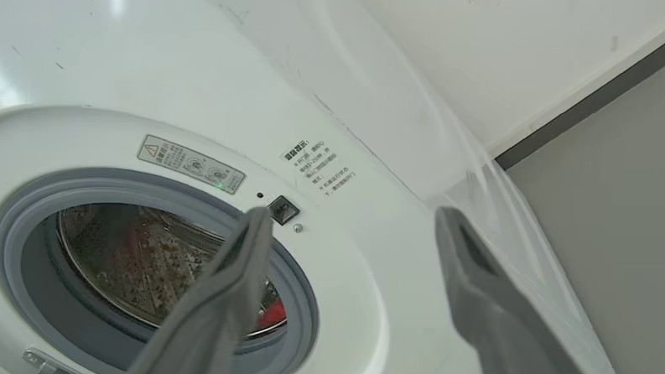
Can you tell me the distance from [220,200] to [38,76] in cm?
15.5

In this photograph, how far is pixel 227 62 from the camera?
0.877 feet

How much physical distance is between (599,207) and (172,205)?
69.4cm

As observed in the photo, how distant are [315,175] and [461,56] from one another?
64.8 centimetres

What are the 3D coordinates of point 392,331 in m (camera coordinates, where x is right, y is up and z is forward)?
(0.058, -0.140, 0.393)

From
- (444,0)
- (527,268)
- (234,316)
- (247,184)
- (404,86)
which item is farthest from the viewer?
(444,0)

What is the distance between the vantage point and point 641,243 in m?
0.599

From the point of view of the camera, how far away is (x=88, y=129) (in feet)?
1.067

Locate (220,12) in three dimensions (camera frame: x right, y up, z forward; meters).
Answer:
(-0.067, 0.105, 0.252)

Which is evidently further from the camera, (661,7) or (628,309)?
(661,7)

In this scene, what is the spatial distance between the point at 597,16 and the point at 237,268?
0.910m

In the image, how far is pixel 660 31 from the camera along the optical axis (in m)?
0.749

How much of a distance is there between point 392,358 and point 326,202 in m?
0.202

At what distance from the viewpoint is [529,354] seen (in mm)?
68

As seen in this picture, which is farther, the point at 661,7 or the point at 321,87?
the point at 661,7

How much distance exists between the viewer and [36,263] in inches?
18.11

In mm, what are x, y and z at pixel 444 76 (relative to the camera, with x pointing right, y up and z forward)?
(234, 232, 862)

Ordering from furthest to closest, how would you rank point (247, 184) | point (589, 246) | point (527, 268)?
point (589, 246) > point (527, 268) > point (247, 184)

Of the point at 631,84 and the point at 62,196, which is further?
the point at 631,84

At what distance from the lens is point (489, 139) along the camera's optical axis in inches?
36.40

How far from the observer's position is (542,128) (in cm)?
89.2

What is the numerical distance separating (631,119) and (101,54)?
0.883m

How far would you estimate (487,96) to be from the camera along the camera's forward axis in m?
0.871
